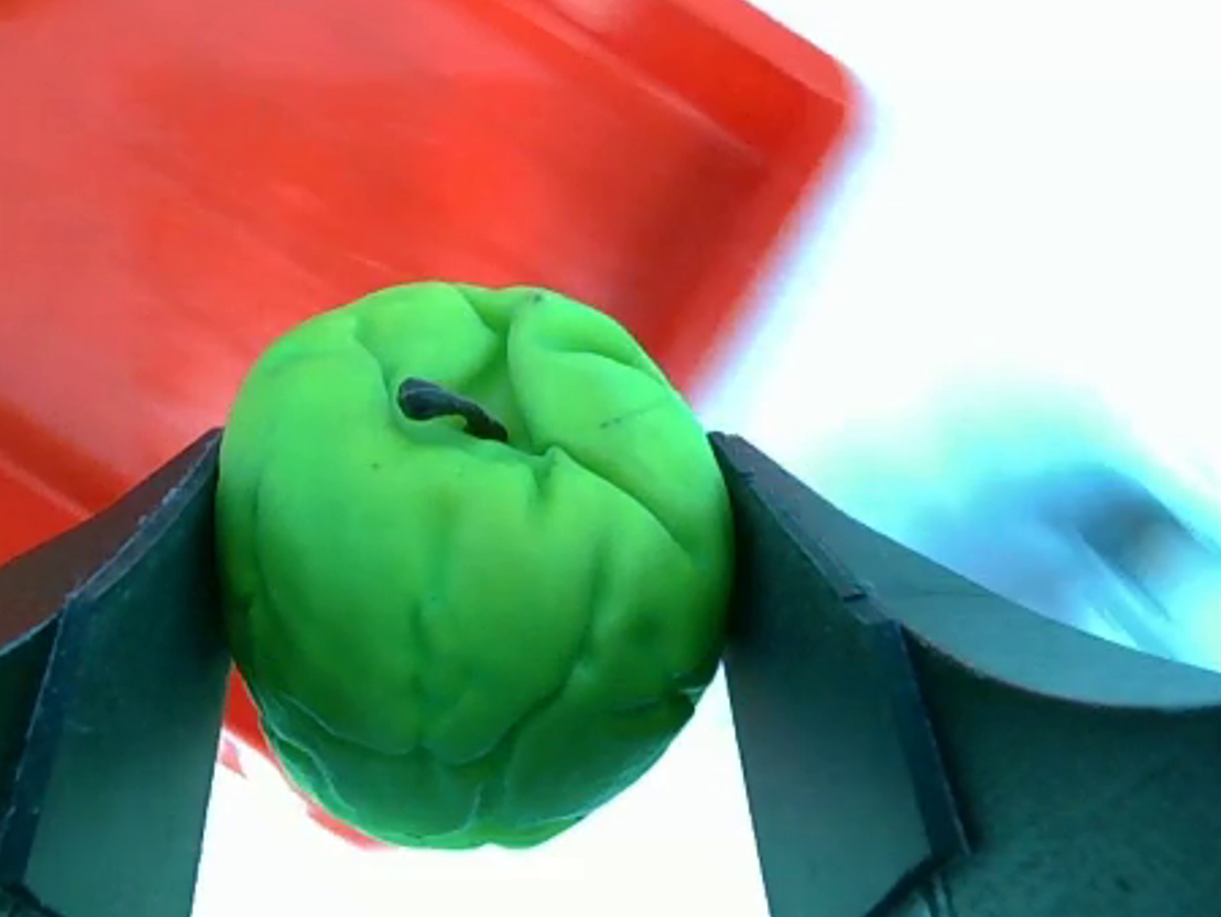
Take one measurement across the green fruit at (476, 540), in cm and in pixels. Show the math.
Real size ~ 6.5 cm
Endpoints: (476, 288), (476, 845)
Apparent size = 845 - 288 = 557 px
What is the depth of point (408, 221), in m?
0.403
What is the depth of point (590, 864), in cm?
40.5
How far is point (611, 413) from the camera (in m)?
0.122
